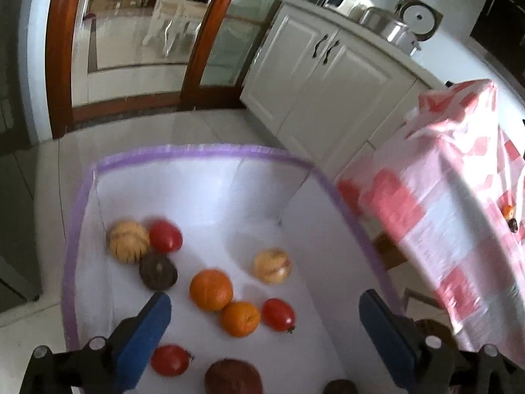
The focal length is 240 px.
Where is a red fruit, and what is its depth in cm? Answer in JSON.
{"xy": [165, 236], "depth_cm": 24.1}
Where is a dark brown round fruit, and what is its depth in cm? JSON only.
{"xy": [156, 270], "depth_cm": 21.6}
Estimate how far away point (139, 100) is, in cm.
109.0
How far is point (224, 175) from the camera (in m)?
0.25
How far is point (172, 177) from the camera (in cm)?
21.6
